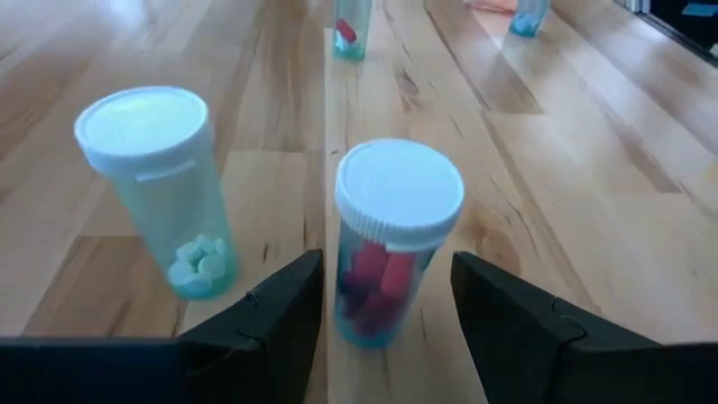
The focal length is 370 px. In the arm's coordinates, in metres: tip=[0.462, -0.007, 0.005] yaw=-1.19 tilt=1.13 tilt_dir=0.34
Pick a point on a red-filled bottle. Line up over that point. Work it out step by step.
Red-filled bottle: pixel (393, 240)
Going straight down, the gripper lands at: (395, 268)
Gap right in the image ≈ -0.007 m
Gap up in the image ≈ -0.020 m (measured parallel to the ground, though from here the point appears above the landing spot)
Image right, in the arm's axes = (cos(yaw), sin(yaw)) = (cos(-1.19), sin(-1.19)) = (0.372, -0.928)
Image up, in the arm's axes = (-sin(yaw), cos(yaw)) = (0.928, 0.372)
Move = gap right × image right + gap up × image up = -0.007 × (0.372, -0.928) + (-0.020) × (0.928, 0.372) = (-0.021, -0.001) m
New position = tip + move = (0.462, -0.007) + (-0.021, -0.001) = (0.441, -0.008) m
Distance to move = √((-0.021)² + (-0.001)²) = 0.021 m
Already lined up (within 0.02 m)? 0.021 ≥ 0.02, so no
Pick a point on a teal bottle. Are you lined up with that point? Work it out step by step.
Teal bottle: pixel (158, 185)
Going straight down, the gripper lands at: (395, 268)
Gap right in the image ≈ -0.056 m
Gap up in the image ≈ -0.006 m (measured parallel to the ground, though from here the point appears above the landing spot)
Image right, in the arm's axes = (cos(yaw), sin(yaw)) = (cos(-1.19), sin(-1.19)) = (0.372, -0.928)
Image up, in the arm's axes = (-sin(yaw), cos(yaw)) = (0.928, 0.372)
Move = gap right × image right + gap up × image up = -0.056 × (0.372, -0.928) + (-0.006) × (0.928, 0.372) = (-0.026, 0.050) m
New position = tip + move = (0.462, -0.007) + (-0.026, 0.050) = (0.436, 0.043) m
Distance to move = √((-0.026)² + 0.050²) = 0.056 m
Lined up (within 0.02 m)? 0.056 ≥ 0.02, so no
